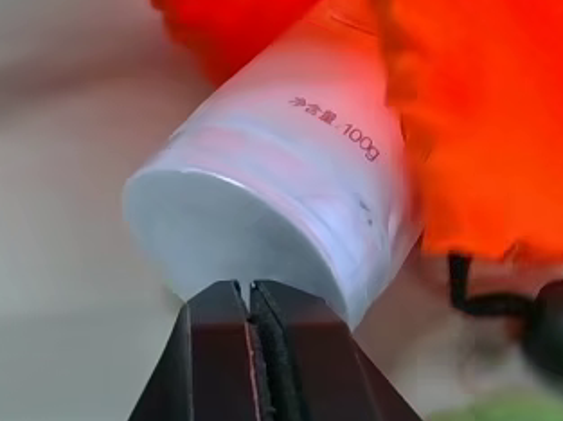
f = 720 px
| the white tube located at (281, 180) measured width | 4.6 cm |
